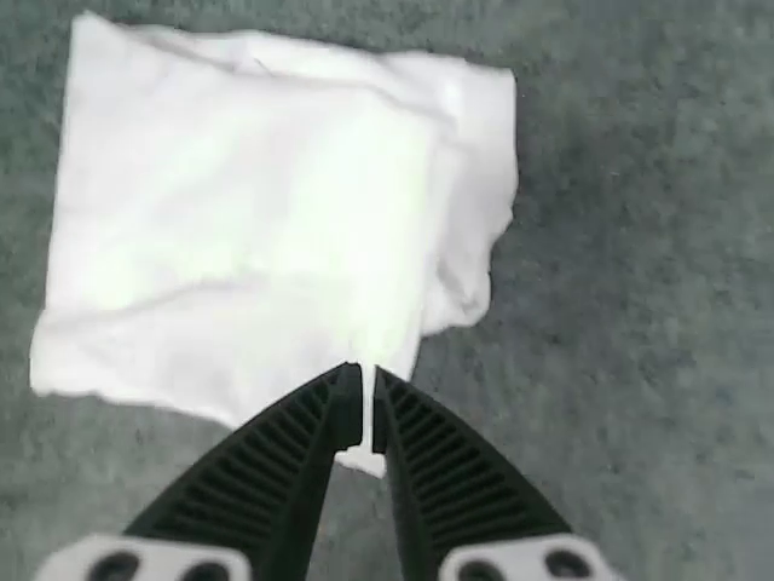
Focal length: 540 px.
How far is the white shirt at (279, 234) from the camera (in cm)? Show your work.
Physical size ~ 17.6 cm
Edges: (54, 205), (489, 261)
Size in the image = sqrt((489 - 54)**2 + (261 - 205)**2) = 439 px
Depth = focal length * physical size / size in the image = 540 * 17.6 / 439 = 21.6 cm
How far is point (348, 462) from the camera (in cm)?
23.8
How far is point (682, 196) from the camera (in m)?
0.24
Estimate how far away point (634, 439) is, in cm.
24.2
